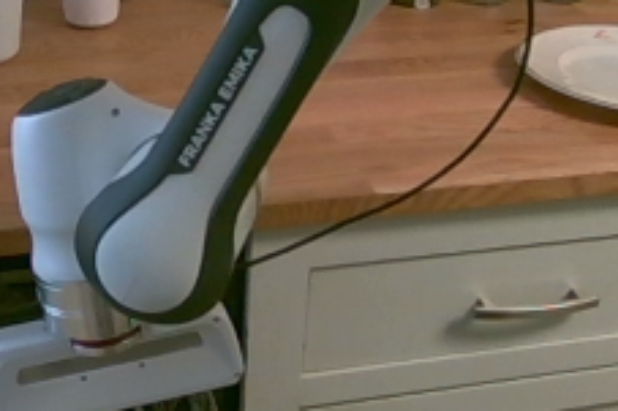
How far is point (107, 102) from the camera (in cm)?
75.3
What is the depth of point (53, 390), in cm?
81.6
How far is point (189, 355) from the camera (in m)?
0.83
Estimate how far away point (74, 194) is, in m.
0.75
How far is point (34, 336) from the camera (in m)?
0.81
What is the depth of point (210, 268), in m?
0.65
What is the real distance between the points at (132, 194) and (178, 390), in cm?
24.6
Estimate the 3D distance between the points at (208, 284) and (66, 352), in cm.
19.7
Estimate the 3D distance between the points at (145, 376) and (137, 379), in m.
0.006
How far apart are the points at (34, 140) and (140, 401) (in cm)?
22.9
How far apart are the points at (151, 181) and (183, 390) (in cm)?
25.6
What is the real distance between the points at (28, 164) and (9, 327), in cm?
13.9
